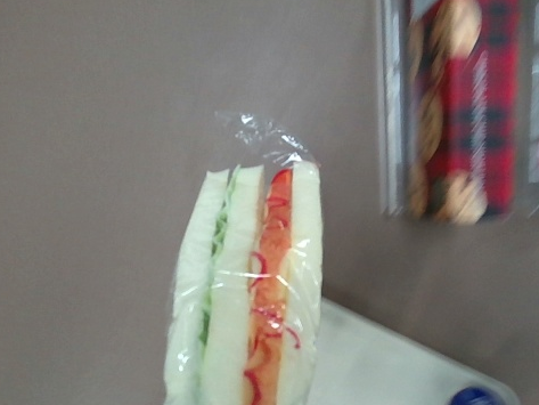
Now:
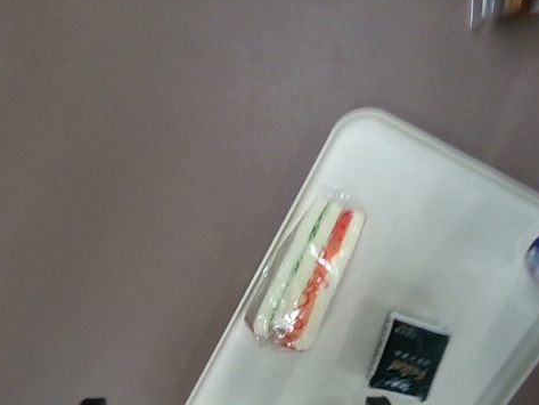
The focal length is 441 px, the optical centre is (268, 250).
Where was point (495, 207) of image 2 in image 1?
[414, 368]
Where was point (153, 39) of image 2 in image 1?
[81, 222]
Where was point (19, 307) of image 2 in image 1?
out of view
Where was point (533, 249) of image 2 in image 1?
out of view
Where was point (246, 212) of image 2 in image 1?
hidden
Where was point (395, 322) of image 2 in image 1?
out of view
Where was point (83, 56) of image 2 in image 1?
[11, 237]
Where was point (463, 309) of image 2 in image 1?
out of view
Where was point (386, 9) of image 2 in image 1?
hidden
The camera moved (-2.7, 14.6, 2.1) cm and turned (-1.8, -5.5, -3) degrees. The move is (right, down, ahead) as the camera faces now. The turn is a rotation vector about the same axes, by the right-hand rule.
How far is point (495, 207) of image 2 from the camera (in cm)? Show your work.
In image 1: (414, 368)
Lens distortion: small
With the camera's turn undone = (414, 368) rotated by (1.8, 5.5, 3) degrees = (455, 366)
Shift in y = 366 − 207 = 159 px
Pixels from centre = 366 − 250 = 116 px
Depth = (focal length × move down − pixels from centre × move ahead) / shift = (441 × 14.6 − 116 × 2.1) / 159 = (6438.6 − 243.6) / 159 = 6195 / 159 = 39.0 cm
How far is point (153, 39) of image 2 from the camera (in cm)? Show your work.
In image 1: (81, 222)
Lens distortion: small
With the camera's turn undone = (81, 222) rotated by (1.8, 5.5, 3) degrees = (131, 201)
Shift in y = 201 − 39 = 162 px
Pixels from centre = 201 − 250 = -49 px
Depth = (focal length × move down − pixels from centre × move ahead) / shift = (441 × 14.6 − (-49) × 2.1) / 162 = (6438.6 − (-102.9)) / 162 = 6541.5 / 162 = 40.4 cm
